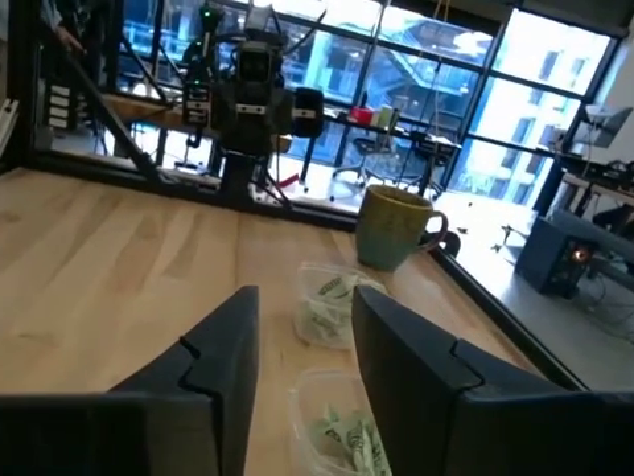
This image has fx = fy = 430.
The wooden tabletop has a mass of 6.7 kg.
<question>Tell which is farther away: the spot at pixel 20,172 or the spot at pixel 348,175.</question>
<answer>spot at pixel 348,175</answer>
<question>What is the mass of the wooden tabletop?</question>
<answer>The wooden tabletop has a mass of 6.7 kg.</answer>
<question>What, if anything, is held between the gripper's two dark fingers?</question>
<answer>Nothing</answer>
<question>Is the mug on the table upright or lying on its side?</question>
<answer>The mug is standing upright.</answer>
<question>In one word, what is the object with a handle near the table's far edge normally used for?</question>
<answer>Drinking</answer>
<question>Camera distance of the tubs at 337,423 in feet?</question>
<answer>1.0</answer>
